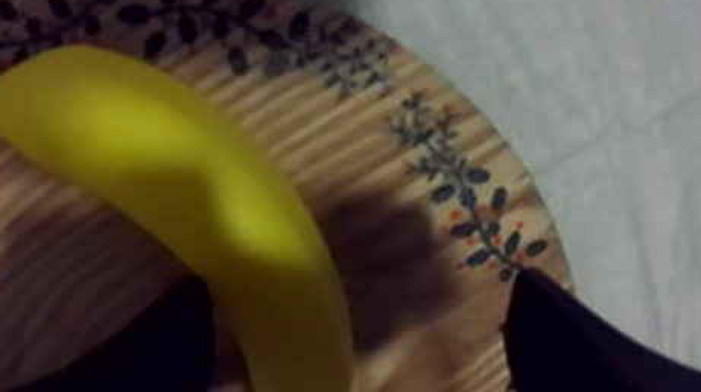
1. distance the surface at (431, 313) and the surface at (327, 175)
6.1 centimeters
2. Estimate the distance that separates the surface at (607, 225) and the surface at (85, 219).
19.1 centimeters
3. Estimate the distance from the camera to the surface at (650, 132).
22.1 centimeters
